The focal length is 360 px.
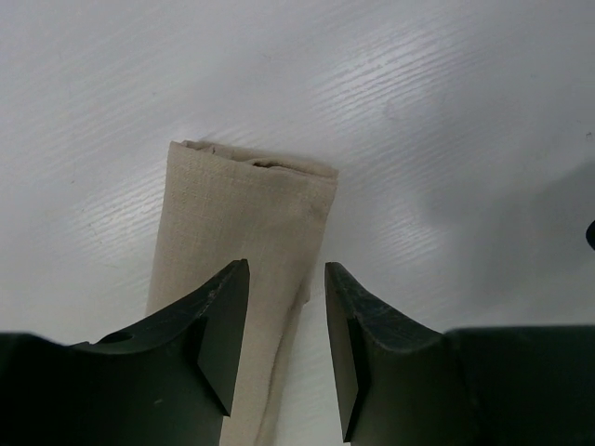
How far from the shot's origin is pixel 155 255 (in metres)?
0.197

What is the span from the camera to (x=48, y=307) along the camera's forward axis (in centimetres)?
21.9

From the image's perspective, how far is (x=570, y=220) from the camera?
0.668 ft

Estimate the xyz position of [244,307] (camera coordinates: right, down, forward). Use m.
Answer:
(-0.022, 0.030, 0.140)

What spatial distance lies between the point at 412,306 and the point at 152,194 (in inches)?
6.45

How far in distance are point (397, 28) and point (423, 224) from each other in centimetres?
10.4

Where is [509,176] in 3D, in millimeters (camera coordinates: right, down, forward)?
(115, -29, 199)

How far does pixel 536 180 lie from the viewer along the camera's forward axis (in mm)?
199

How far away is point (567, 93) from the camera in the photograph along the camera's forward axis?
0.619ft

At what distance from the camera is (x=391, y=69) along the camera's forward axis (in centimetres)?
18.7

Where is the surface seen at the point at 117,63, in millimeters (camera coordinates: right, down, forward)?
(-96, -86, 189)

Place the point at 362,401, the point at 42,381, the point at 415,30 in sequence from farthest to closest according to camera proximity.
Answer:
the point at 415,30
the point at 362,401
the point at 42,381

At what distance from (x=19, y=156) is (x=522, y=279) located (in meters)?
0.295

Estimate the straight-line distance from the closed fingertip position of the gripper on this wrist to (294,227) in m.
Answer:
0.044

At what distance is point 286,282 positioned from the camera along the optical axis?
0.199m

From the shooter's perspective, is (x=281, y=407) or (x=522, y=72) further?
(x=281, y=407)

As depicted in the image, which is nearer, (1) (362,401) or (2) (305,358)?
(1) (362,401)

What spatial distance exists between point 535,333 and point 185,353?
5.9 centimetres

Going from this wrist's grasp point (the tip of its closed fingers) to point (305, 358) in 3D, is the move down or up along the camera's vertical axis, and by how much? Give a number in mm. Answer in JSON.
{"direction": "down", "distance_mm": 64}

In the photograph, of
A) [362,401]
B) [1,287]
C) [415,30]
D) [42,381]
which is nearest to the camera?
[42,381]

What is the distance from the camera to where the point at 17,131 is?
19.7 cm

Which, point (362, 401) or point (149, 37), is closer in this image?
point (362, 401)

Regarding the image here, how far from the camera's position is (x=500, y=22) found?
0.182 m

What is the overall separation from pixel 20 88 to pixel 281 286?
175mm

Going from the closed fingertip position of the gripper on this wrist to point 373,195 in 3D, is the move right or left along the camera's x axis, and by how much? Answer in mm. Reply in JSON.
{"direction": "right", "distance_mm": 46}

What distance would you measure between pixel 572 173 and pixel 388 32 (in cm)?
12.7

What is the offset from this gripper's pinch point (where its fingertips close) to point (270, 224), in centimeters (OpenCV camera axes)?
(-1.0, -1.8, 4.0)
